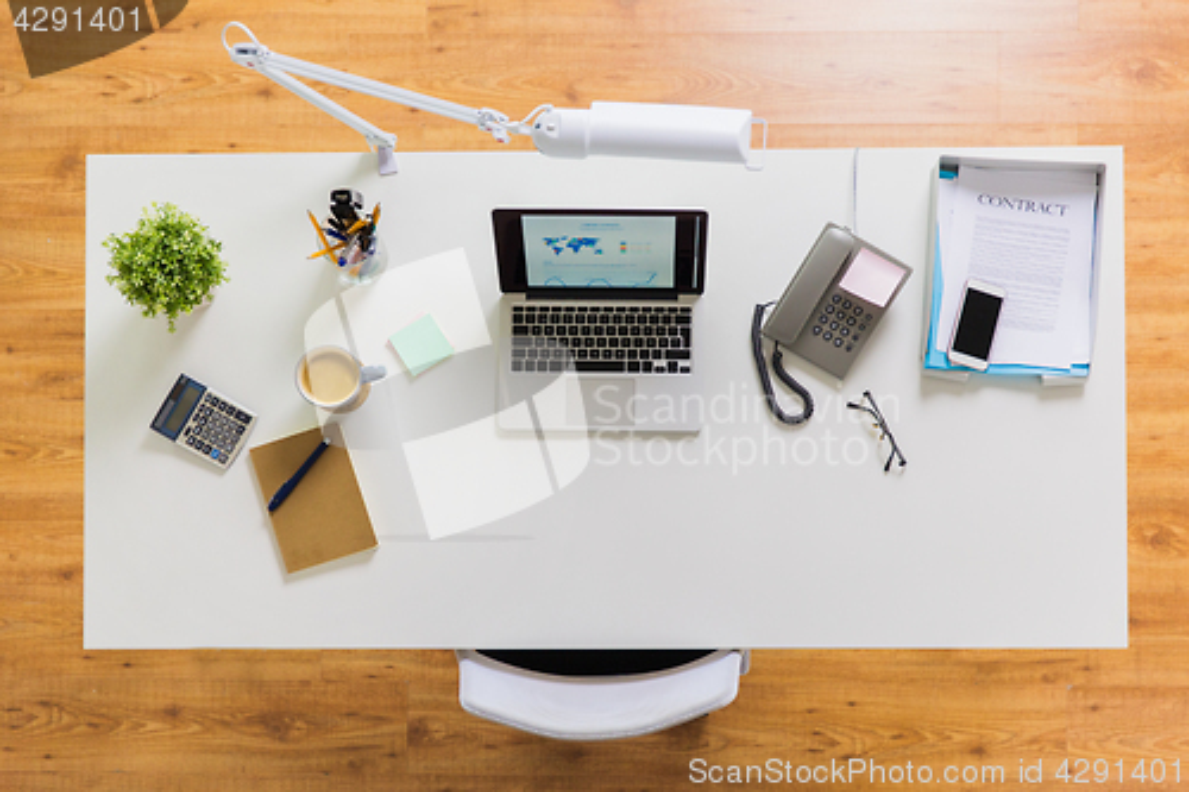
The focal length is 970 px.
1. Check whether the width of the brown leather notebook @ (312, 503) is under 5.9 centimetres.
nope
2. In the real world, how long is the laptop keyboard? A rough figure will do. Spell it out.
twenty-eight centimetres
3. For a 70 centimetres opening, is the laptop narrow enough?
yep
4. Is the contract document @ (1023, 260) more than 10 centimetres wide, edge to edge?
yep
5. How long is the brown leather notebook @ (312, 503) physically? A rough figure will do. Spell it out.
twenty centimetres
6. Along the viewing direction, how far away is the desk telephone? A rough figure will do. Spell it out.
one hundred forty-eight centimetres
